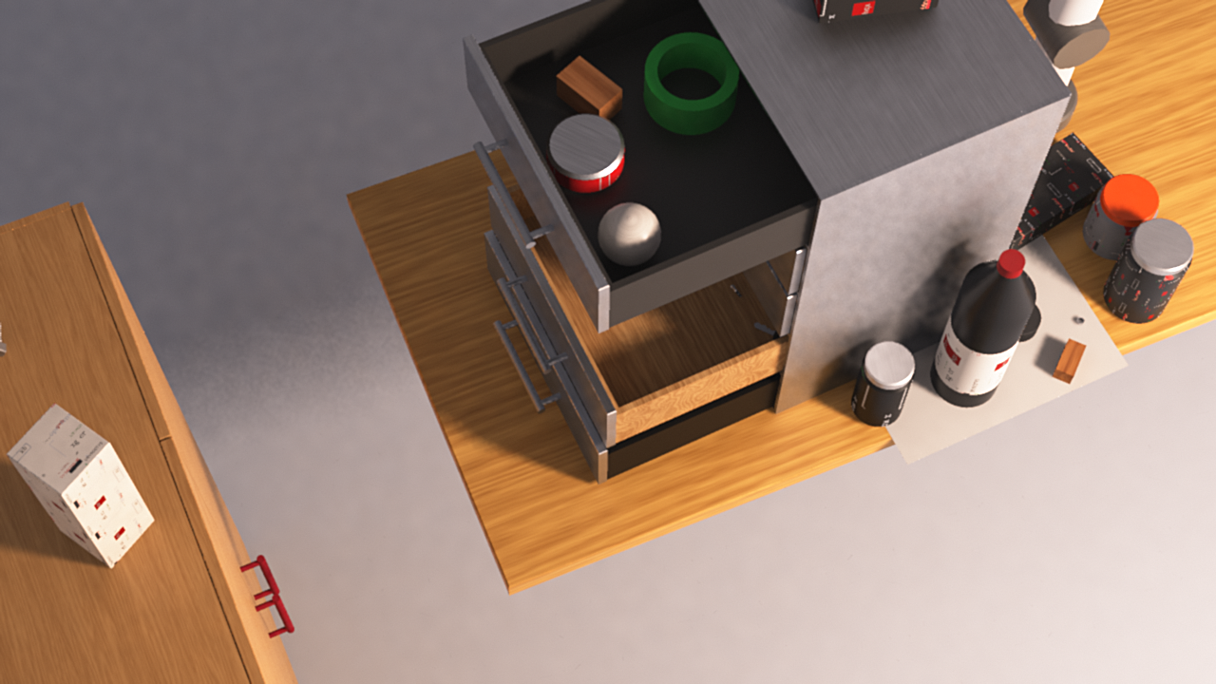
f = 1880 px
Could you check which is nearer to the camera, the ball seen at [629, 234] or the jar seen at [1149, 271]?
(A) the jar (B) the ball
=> (B) the ball
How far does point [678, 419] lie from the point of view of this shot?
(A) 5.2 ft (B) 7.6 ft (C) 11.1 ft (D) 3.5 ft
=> (B) 7.6 ft
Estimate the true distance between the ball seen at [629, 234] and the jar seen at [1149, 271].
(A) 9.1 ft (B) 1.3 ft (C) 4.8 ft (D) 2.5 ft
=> (D) 2.5 ft
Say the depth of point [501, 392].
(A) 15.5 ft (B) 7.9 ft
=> (B) 7.9 ft
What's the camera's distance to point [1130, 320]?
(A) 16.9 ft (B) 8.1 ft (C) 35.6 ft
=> (B) 8.1 ft
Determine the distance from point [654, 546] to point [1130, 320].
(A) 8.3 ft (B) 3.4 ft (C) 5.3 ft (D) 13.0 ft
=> (B) 3.4 ft
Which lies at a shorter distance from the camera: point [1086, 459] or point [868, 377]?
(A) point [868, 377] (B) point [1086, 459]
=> (A) point [868, 377]
